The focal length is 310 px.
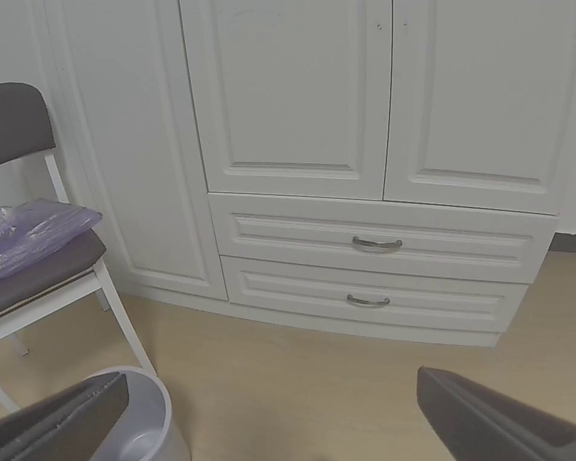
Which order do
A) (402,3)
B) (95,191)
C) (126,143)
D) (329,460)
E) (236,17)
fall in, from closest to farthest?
(402,3) → (236,17) → (329,460) → (126,143) → (95,191)

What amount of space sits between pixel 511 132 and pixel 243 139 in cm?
52.9

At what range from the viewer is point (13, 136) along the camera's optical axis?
0.607m

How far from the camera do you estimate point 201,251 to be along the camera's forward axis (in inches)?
33.20

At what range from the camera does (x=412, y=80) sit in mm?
509

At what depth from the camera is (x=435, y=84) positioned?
50.3cm

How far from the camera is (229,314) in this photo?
0.975 m

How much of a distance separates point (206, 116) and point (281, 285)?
1.538ft

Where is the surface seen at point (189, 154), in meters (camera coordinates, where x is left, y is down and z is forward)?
(0.224, -0.174, 0.687)

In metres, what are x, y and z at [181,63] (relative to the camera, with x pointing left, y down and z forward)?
(0.215, -0.343, 0.575)

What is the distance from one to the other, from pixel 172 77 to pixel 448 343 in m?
0.980

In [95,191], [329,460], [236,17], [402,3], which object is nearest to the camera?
[402,3]

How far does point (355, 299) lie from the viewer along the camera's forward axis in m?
0.805

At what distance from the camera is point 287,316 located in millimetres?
911

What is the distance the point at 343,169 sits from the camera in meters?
0.631

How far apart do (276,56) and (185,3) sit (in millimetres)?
214

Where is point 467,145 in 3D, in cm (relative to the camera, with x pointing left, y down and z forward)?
(-34.3, -15.7, 54.5)

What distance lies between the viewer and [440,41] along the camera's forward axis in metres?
0.462

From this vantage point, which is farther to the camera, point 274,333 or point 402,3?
point 274,333

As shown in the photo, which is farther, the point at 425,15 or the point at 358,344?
the point at 358,344

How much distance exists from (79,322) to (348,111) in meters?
1.071

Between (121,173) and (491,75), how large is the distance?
0.863 metres
